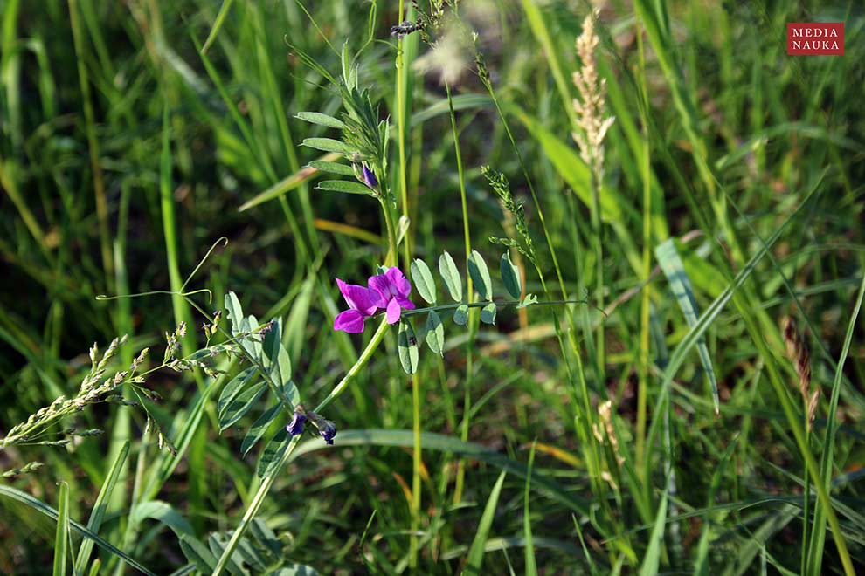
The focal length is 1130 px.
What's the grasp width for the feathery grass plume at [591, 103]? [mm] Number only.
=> 13
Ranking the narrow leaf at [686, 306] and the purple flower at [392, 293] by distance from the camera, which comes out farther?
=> narrow leaf
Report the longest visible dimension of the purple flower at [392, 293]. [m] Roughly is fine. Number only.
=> 0.02
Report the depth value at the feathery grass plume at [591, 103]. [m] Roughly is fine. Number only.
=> 0.48
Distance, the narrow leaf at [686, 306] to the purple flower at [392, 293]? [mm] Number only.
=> 168
